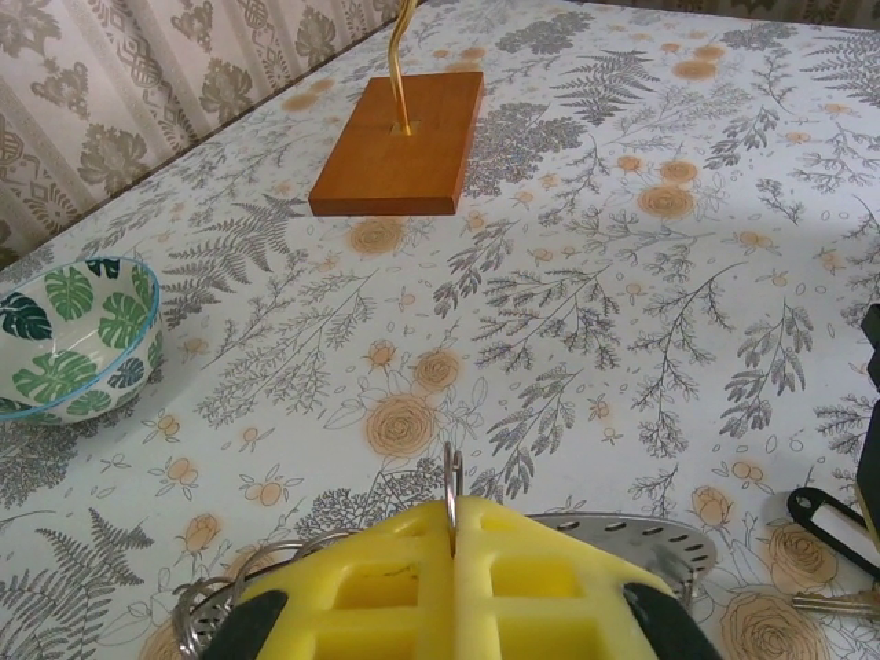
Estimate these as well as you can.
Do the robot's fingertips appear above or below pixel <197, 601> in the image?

above

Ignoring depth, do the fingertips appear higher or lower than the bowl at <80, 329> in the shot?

lower

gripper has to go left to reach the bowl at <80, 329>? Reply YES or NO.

YES

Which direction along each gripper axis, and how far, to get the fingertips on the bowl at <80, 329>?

0.250 metres to the left, then 0.085 metres down, then 0.255 metres forward

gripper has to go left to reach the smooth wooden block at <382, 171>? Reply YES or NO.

YES

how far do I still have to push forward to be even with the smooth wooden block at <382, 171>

0.388 metres

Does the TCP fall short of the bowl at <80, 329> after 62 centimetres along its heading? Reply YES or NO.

NO

